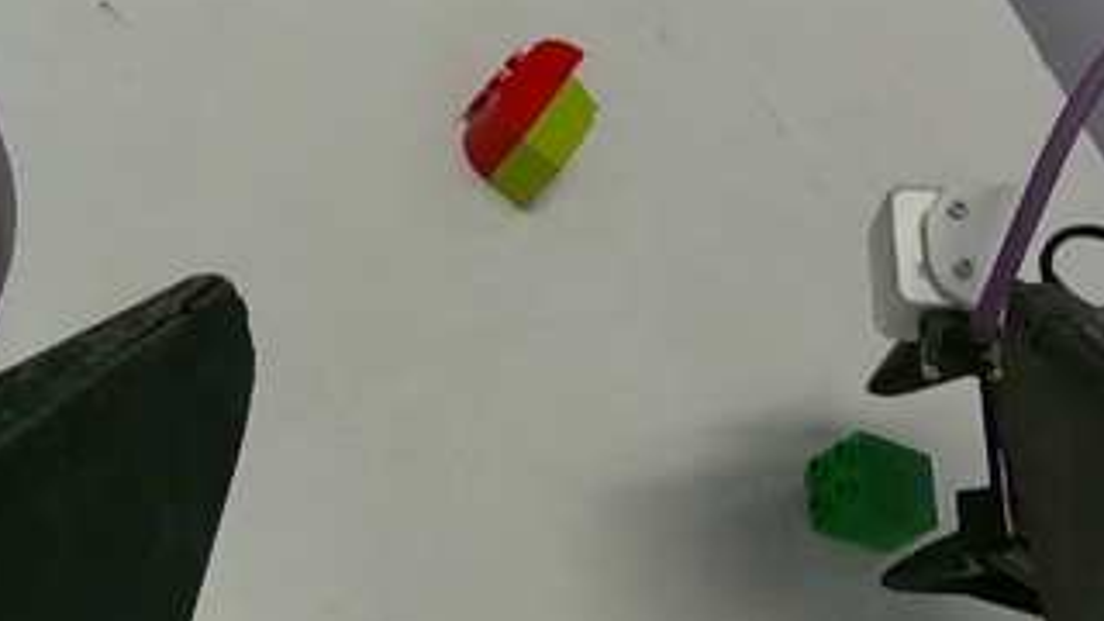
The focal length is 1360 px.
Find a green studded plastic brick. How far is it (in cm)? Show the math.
Location: (874, 498)
Edges: (809, 491), (933, 491)
Size in the image = 933 − 809 = 124 px
Real size ≈ 4.9 cm
Distance from the camera = focal length × real size / size in the image = 1360 × 4.9 / 124 = 53.7 cm
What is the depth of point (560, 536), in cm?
47.0
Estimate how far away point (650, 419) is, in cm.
52.2
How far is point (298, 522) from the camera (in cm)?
41.9
